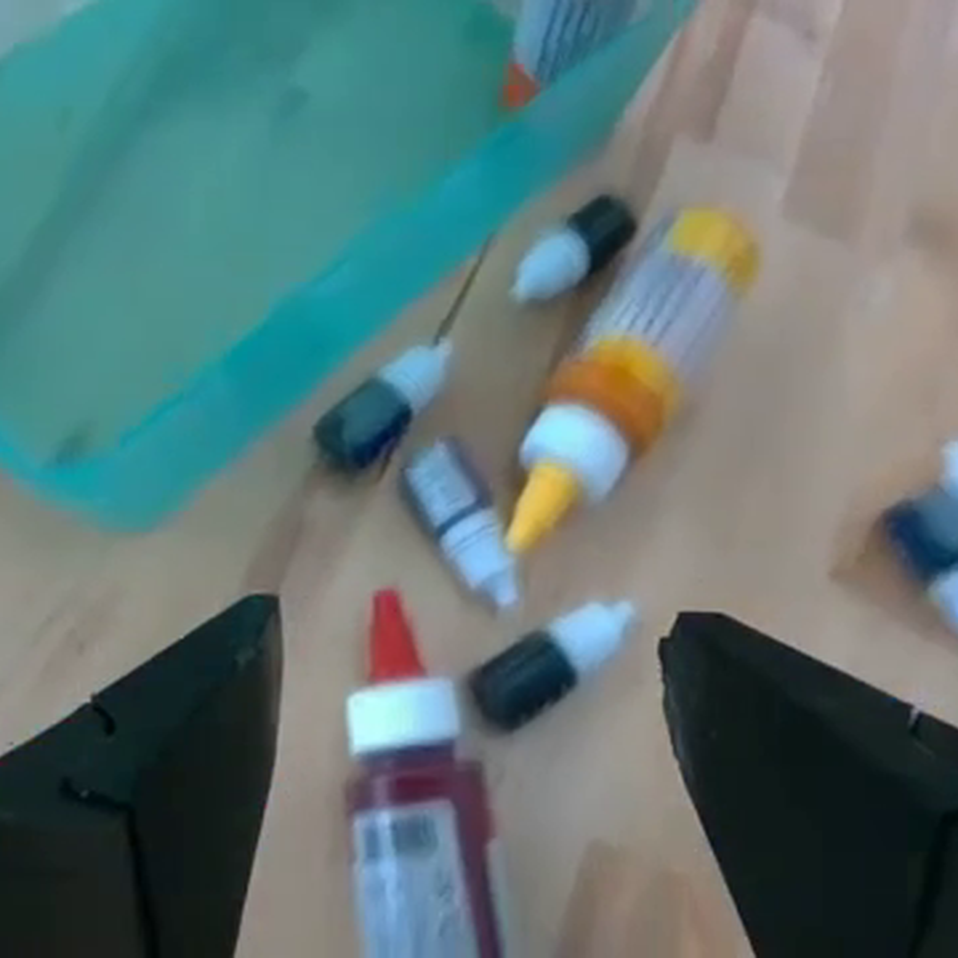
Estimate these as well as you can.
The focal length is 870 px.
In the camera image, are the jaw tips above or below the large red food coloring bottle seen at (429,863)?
In the camera image, the jaw tips are above the large red food coloring bottle seen at (429,863).
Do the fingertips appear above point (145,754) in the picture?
Yes.
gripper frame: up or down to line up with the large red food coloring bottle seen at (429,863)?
In gripper coordinates, the vertical direction toward the large red food coloring bottle seen at (429,863) is down.
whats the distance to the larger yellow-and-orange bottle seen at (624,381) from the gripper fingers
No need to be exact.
The fingertips are 14 cm from the larger yellow-and-orange bottle seen at (624,381).
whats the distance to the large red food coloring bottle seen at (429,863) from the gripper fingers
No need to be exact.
The fingertips are 10 cm from the large red food coloring bottle seen at (429,863).
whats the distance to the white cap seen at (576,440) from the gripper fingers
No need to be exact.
The fingertips are 13 cm from the white cap seen at (576,440).
